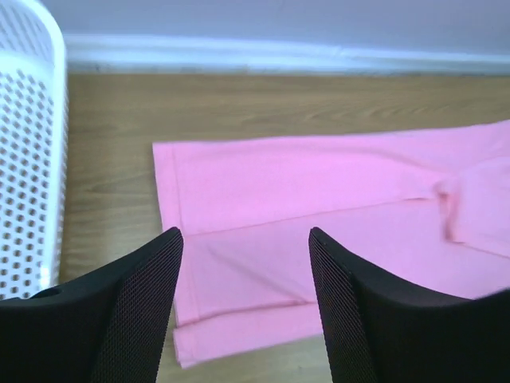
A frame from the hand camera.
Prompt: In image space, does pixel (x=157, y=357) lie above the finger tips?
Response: No.

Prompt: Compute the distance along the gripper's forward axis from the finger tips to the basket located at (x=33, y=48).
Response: 0.254 m.

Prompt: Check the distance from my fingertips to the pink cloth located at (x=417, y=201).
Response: 0.380 m.

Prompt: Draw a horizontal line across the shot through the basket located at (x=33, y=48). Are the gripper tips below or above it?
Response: Below.

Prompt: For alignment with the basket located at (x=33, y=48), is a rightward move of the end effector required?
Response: No.

